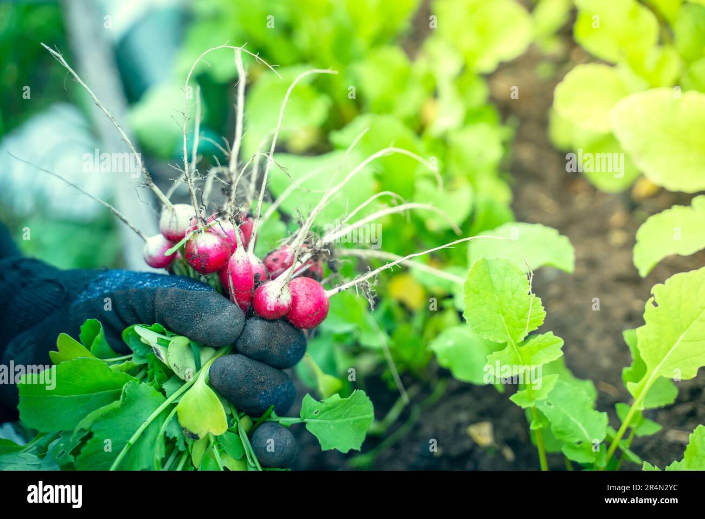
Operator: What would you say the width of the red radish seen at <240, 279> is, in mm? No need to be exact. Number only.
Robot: 15
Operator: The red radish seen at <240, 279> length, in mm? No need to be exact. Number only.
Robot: 30
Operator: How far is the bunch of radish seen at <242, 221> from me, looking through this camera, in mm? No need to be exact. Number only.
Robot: 324
